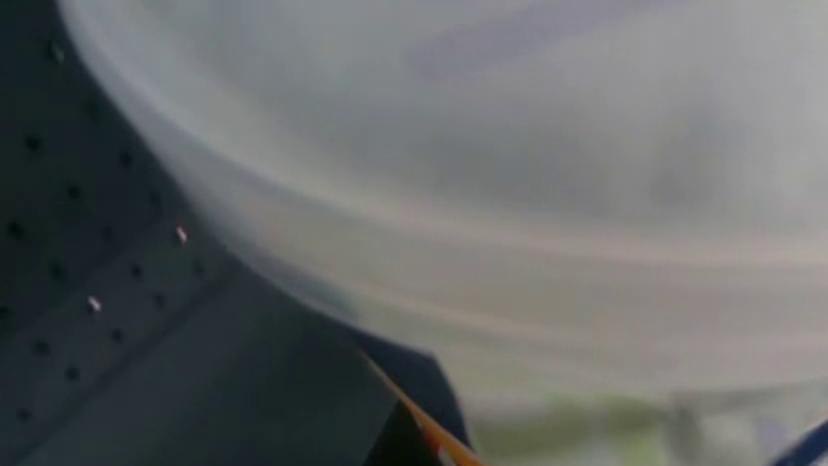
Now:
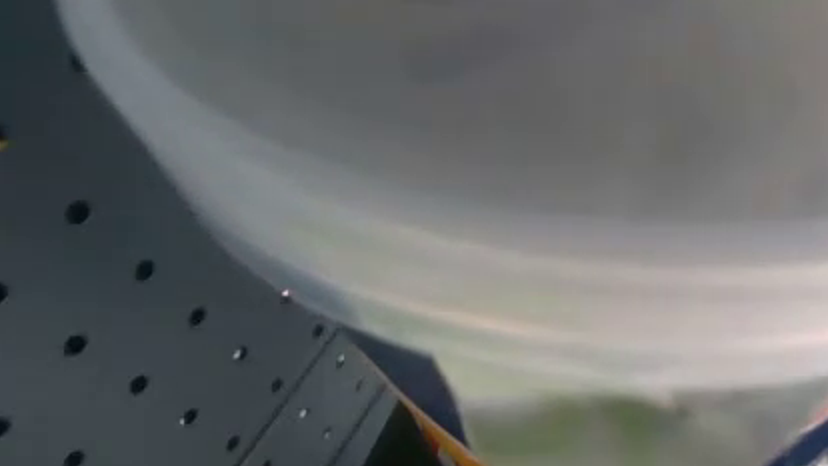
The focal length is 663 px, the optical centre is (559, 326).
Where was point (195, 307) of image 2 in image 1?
[26, 128]
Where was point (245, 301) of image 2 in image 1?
[77, 140]
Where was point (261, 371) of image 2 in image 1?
[88, 208]
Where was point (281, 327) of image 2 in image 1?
[111, 175]
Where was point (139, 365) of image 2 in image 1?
out of view
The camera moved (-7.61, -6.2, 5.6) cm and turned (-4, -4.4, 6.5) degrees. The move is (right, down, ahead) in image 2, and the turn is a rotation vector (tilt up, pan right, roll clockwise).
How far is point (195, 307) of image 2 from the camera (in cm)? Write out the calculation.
Same point in image 1: (26, 128)
Lens distortion: small
With the camera's turn undone = (26, 128) rotated by (4, 4.4, -6.5) degrees = (75, 147)
Disparity in y = 147 - 307 = -160 px
Pixels from centre = 147 - 326 = -179 px
Depth = (focal length * move down - pixels from centre * move ahead) / disparity = (663 * (-6.2) - (-179) * 5.6) / (-160) = (-4110.6 - (-1002.4)) / (-160) = -3108.2 / (-160) = 19.4 cm
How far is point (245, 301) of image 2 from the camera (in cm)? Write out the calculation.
Same point in image 1: (77, 140)
Lens distortion: small
With the camera's turn undone = (77, 140) rotated by (4, 4.4, -6.5) degrees = (123, 152)
Disparity in y = 152 - 301 = -149 px
Pixels from centre = 152 - 326 = -174 px
Depth = (focal length * move down - pixels from centre * move ahead) / disparity = (663 * (-6.2) - (-174) * 5.6) / (-149) = (-4110.6 - (-974.4)) / (-149) = -3136.2 / (-149) = 21.0 cm
